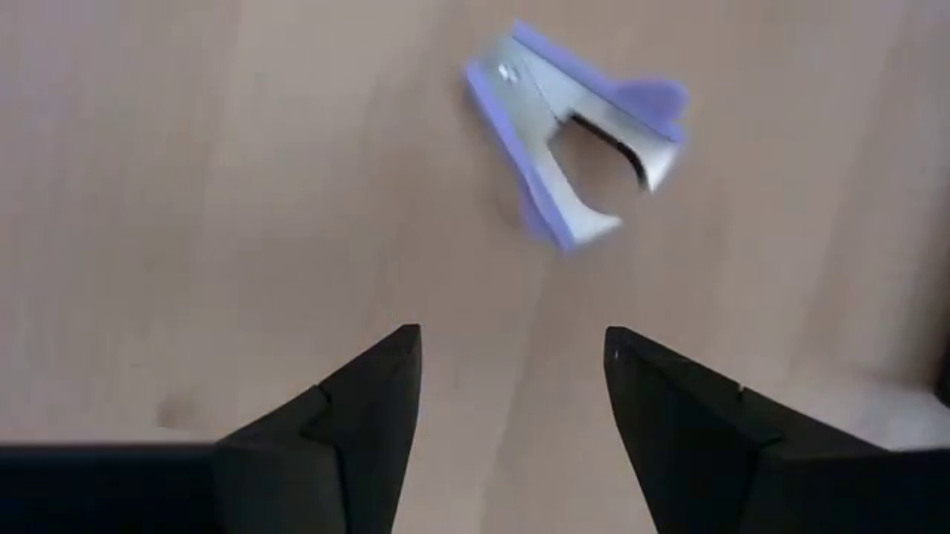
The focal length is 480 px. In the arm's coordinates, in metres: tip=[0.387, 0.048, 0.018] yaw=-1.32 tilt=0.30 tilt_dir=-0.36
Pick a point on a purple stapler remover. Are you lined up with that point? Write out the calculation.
Purple stapler remover: pixel (536, 88)
Going straight down, the gripper lands at: (491, 317)
Offset right in the image ≈ 0.007 m
Offset up in the image ≈ 0.061 m
Image right, in the arm's axes = (cos(yaw), sin(yaw)) = (cos(-1.32), sin(-1.32)) = (0.248, -0.969)
Image up, in the arm's axes = (-sin(yaw), cos(yaw)) = (0.969, 0.248)
Move = offset right × image right + offset up × image up = 0.007 × (0.248, -0.969) + 0.061 × (0.969, 0.248) = (0.061, 0.008) m
Goal = tip + move = (0.387, 0.048) + (0.061, 0.008) = (0.448, 0.056) m
Distance to move = √(0.061² + 0.008²) = 0.062 m
Lined up (within 0.02 m)? 0.062 ≥ 0.02, so no
